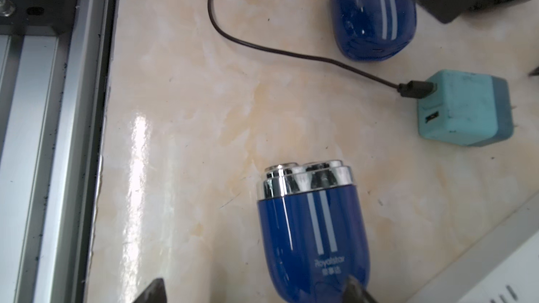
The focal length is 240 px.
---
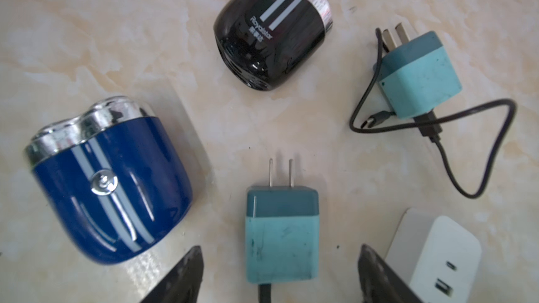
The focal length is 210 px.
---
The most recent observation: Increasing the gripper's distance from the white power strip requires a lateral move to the left.
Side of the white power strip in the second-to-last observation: right.
